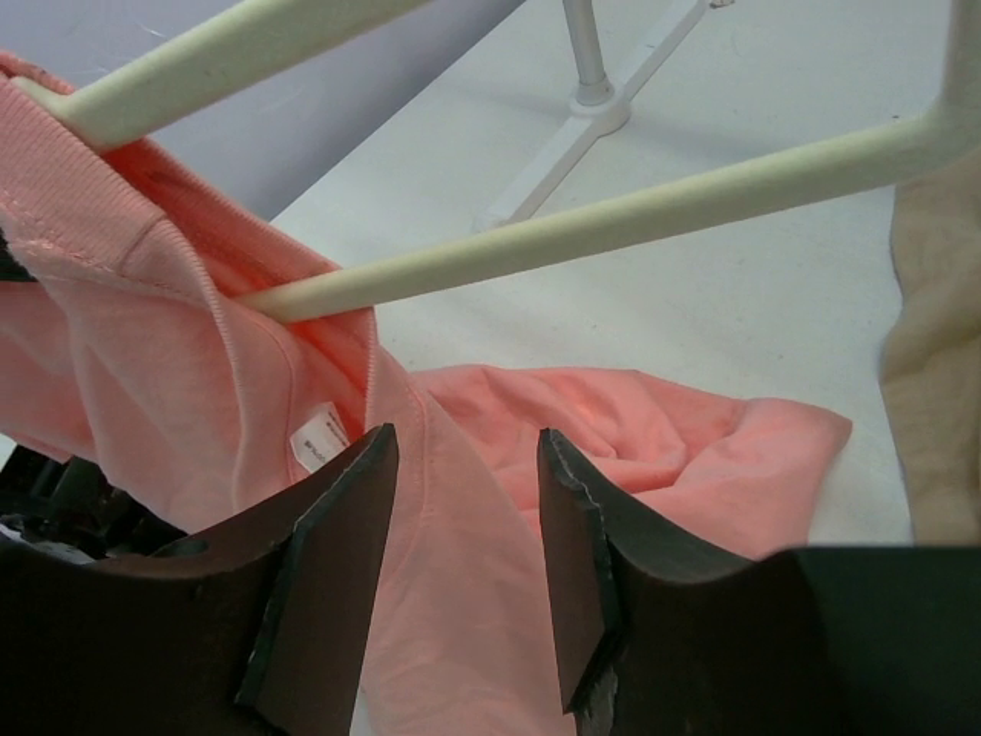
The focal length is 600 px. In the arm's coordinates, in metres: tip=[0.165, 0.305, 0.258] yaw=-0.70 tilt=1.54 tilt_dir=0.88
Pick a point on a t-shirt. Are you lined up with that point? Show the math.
T-shirt: at (170, 353)
Going straight down, the gripper lands at: (632, 658)
Offset right in the picture ≈ -0.075 m
Offset up in the picture ≈ 0.025 m
Picture right, in the arm's axes = (cos(yaw), sin(yaw)) = (cos(-0.70), sin(-0.70)) = (0.765, -0.644)
Picture up, in the arm's axes = (-sin(yaw), cos(yaw)) = (0.644, 0.765)
Move = offset right × picture right + offset up × picture up = -0.075 × (0.765, -0.644) + 0.025 × (0.644, 0.765) = (-0.041, 0.067) m
Goal = tip + move = (0.165, 0.305) + (-0.041, 0.067) = (0.124, 0.372) m
Distance to move = √((-0.041)² + 0.067²) = 0.079 m
Lined up (within 0.02 m)? 0.079 ≥ 0.02, so no
